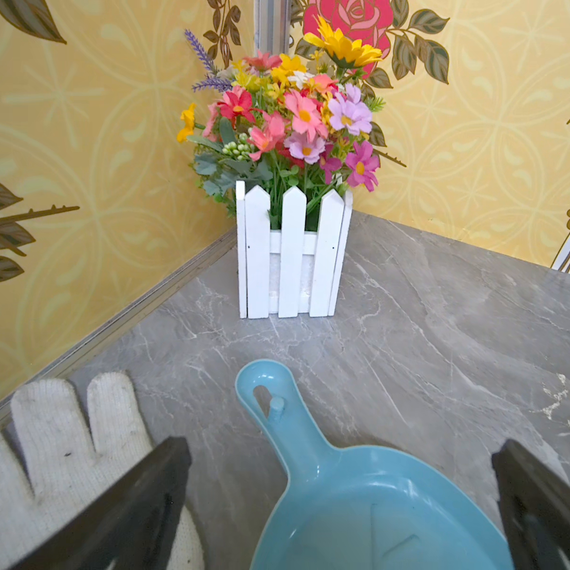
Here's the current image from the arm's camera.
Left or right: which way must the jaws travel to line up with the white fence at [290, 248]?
Left.
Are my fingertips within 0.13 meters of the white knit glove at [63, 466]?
No.
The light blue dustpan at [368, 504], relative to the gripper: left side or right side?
Right.
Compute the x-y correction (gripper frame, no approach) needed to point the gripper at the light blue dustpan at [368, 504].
Right by 0.02 meters / down by 0.11 meters.
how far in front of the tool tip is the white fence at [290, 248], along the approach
0.18 meters.
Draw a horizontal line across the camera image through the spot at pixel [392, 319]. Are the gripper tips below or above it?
Below.
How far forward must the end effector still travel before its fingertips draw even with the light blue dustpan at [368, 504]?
0.05 meters.
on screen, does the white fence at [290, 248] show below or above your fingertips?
Above.
